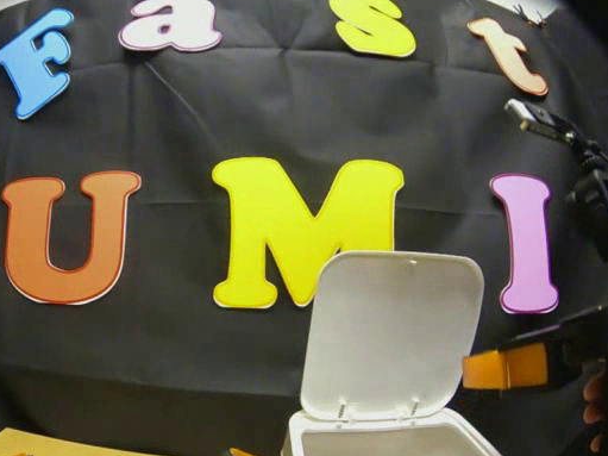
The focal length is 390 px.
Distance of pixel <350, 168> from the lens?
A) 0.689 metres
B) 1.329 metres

A

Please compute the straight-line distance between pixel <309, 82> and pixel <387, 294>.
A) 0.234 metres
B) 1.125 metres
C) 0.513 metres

C

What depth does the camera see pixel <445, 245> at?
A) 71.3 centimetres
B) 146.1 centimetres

A

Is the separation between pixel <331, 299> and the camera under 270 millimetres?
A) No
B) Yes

A

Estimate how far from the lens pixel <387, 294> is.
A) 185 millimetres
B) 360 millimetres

B

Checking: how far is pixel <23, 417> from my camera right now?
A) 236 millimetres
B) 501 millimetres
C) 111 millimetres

B

